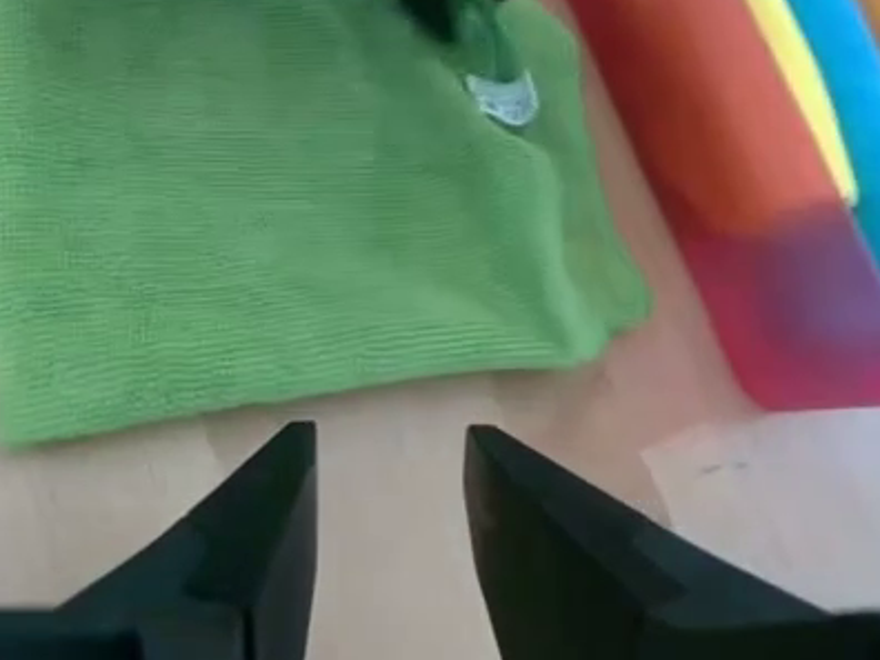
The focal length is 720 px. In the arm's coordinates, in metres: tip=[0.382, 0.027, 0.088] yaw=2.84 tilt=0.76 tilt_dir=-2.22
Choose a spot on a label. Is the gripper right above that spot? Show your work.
Label: at (503, 96)
Going straight down, the gripper lands at: (264, 510)
Error right in the image ≈ 0.085 m
Error up in the image ≈ 0.154 m
Image right, in the arm's axes = (cos(yaw), sin(yaw)) = (cos(2.84), sin(2.84)) = (-0.955, 0.297)
Image up, in the arm's axes = (-sin(yaw), cos(yaw)) = (-0.297, -0.955)
Move = error right × image right + error up × image up = 0.085 × (-0.955, 0.297) + 0.154 × (-0.297, -0.955) = (-0.127, -0.122) m
New position = tip + move = (0.382, 0.027) + (-0.127, -0.122) = (0.255, -0.095) m
Length of the move = √((-0.127)² + (-0.122)²) = 0.176 m
Lined up (within 0.02 m)? 0.176 ≥ 0.02, so no
